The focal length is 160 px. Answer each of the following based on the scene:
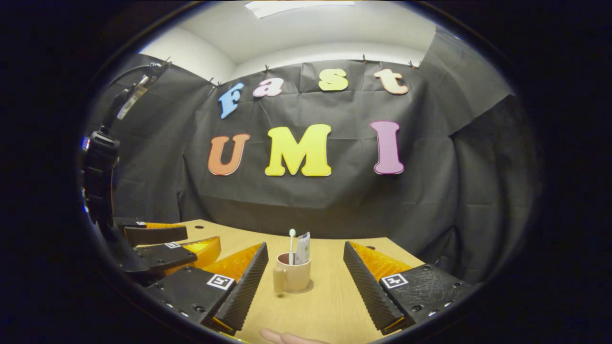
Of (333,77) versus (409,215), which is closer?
(409,215)

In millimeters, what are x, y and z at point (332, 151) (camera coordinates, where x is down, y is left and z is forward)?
(-144, -121, 777)

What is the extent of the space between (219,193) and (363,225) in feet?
2.85

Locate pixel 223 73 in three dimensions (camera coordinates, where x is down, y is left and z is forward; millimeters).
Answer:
(-1398, 1020, 1199)

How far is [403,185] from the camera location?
64.3 centimetres

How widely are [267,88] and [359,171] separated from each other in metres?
0.98

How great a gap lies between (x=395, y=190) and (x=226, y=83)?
177.1 centimetres

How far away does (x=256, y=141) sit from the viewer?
2.932 feet

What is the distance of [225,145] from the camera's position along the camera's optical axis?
3.067 ft

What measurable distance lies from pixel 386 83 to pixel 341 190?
0.86 m

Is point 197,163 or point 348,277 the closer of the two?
point 348,277

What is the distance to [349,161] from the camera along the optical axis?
29.02 inches

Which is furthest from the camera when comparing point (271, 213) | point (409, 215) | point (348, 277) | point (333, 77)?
point (333, 77)

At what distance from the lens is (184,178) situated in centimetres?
92.5

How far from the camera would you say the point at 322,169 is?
0.77m

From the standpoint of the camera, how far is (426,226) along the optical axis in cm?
56.0

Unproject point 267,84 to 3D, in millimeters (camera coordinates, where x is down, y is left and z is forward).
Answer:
(-841, 332, 993)

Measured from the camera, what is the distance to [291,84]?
0.94 metres

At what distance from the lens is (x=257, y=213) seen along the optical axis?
2.573 ft

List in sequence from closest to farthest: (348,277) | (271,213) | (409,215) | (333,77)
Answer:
(348,277)
(409,215)
(271,213)
(333,77)

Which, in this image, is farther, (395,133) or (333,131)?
(333,131)

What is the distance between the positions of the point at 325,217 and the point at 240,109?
1.05 meters

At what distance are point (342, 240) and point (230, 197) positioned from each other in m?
0.69
